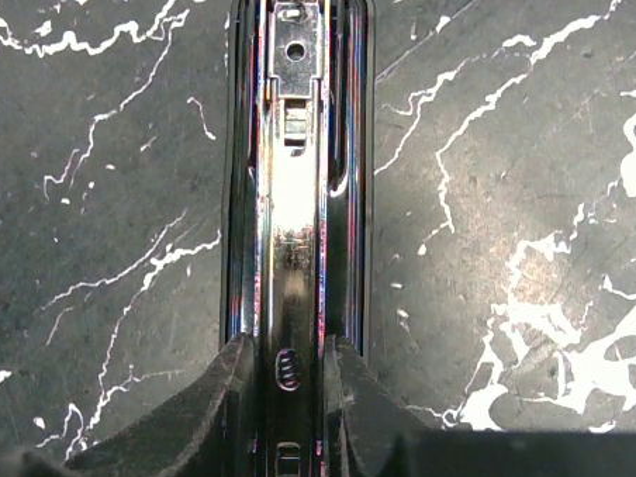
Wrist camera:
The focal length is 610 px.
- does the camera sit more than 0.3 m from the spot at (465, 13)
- No.
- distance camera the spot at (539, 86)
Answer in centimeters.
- About 15.9 cm.
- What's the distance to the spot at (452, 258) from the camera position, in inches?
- About 6.4 in.
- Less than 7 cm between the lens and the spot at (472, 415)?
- No.
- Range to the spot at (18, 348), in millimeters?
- About 178 mm.
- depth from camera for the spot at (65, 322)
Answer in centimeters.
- About 17.6 cm.
